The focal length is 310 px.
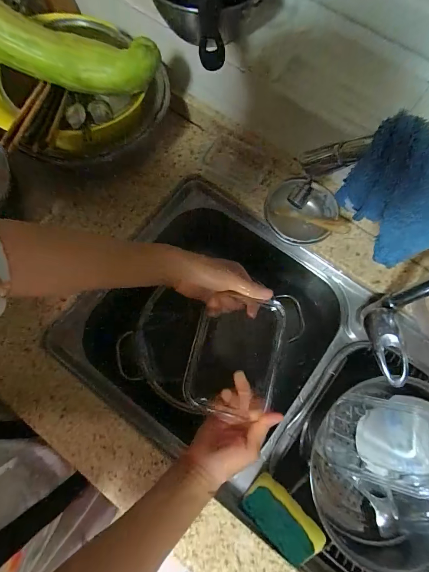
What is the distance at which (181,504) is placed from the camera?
13.28 inches

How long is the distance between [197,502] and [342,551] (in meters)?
0.24

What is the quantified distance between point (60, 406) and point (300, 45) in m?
0.63

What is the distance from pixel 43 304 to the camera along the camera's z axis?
0.51 metres

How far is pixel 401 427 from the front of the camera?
0.44 metres

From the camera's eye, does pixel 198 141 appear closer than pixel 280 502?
No

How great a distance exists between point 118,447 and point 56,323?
0.711 ft

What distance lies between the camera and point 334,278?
1.758 feet

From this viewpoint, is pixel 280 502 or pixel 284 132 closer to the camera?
pixel 280 502

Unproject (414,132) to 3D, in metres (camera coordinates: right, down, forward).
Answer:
(0.159, -0.122, 0.238)

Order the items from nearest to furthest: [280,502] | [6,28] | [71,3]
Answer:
[280,502]
[6,28]
[71,3]

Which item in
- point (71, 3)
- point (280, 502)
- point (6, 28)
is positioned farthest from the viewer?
point (71, 3)

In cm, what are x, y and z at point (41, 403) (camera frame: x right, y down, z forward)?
(-25.7, 17.6, 46.9)

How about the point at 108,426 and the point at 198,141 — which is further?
the point at 198,141

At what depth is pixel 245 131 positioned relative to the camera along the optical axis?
54.9cm

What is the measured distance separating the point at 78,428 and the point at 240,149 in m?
0.54

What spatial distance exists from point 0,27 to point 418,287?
0.66 m

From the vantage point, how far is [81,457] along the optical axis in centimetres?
44.4

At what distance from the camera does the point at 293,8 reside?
487mm

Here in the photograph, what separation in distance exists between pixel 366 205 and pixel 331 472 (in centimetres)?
45.1

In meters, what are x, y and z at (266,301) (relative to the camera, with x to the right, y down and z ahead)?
(0.070, 0.020, 0.394)

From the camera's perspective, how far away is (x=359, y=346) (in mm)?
506

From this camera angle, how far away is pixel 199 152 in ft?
1.93
